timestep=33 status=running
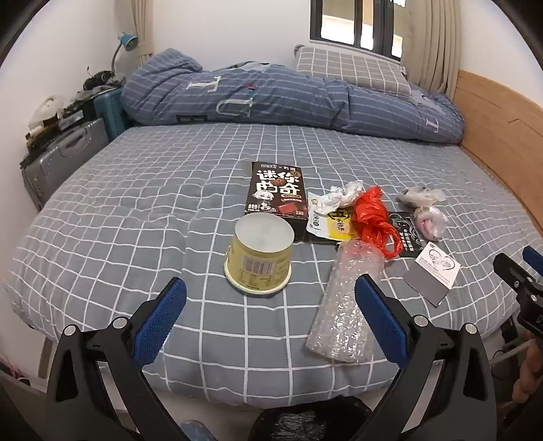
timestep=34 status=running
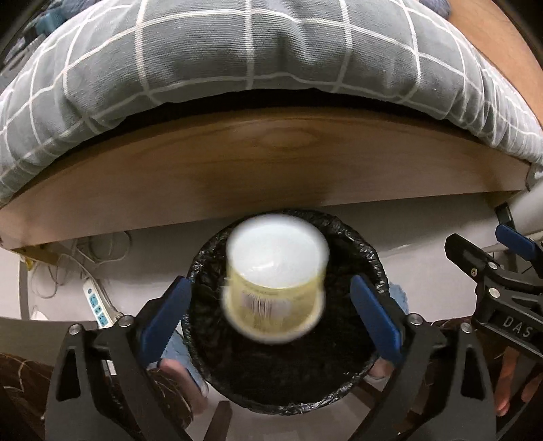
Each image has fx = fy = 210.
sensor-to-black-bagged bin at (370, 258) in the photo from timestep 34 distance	10.4 inches
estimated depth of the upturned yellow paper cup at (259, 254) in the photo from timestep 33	8.1 inches
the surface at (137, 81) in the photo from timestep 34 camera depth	2.6 inches
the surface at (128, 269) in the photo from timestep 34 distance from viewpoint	19.1 inches
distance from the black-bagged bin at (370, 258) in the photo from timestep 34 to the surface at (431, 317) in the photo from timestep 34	20.4 inches
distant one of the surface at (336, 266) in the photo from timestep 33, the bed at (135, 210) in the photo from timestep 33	The bed at (135, 210) in the photo from timestep 33
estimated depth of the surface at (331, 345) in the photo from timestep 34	11.9 inches
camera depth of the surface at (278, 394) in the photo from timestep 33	6.6 inches
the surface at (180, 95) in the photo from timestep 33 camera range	28.8 inches
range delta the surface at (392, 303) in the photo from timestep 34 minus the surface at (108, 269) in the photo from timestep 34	-15.7 inches
